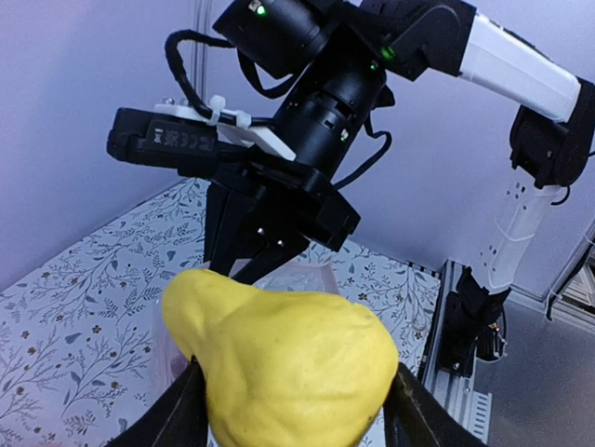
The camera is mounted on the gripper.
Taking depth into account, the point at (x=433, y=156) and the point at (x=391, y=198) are 139 millimeters apart.
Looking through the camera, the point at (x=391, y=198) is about 695 millimeters away.
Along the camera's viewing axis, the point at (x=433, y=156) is 608 millimeters out.
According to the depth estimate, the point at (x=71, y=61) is 437 millimeters from the camera.
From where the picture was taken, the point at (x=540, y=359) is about 460 millimeters away.
